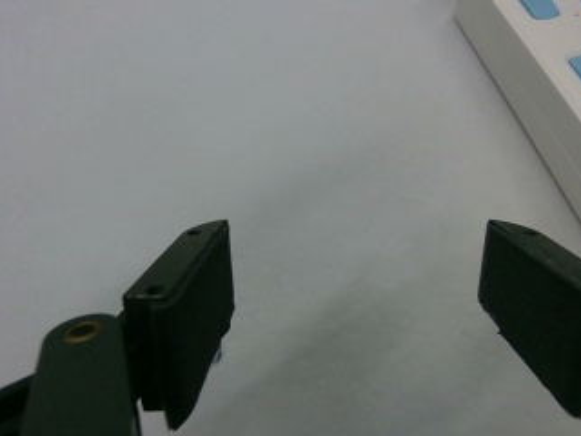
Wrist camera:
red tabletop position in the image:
No red tabletop visible.
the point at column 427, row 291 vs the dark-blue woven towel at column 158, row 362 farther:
No dark-blue woven towel in this image.
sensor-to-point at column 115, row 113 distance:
0.200 m.
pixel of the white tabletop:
column 167, row 109
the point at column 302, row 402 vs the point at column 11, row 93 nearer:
The point at column 302, row 402.
